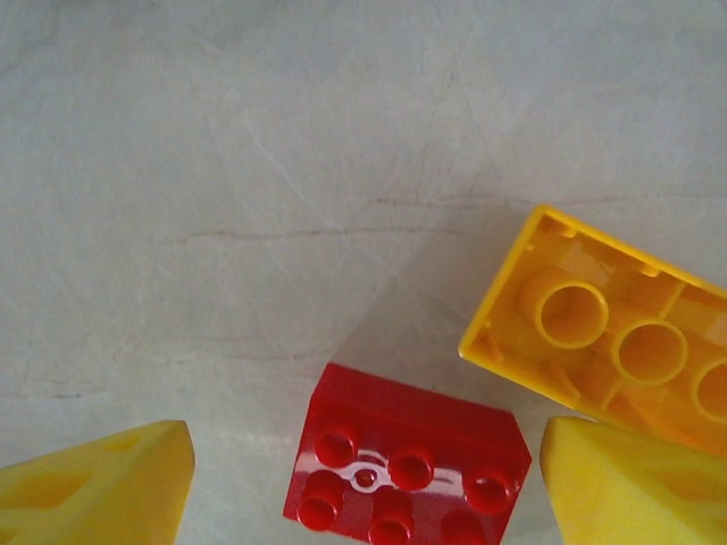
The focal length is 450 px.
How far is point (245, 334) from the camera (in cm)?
11.4
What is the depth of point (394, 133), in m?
0.100
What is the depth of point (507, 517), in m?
0.093
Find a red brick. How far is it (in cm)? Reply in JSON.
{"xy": [403, 466], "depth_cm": 9.1}
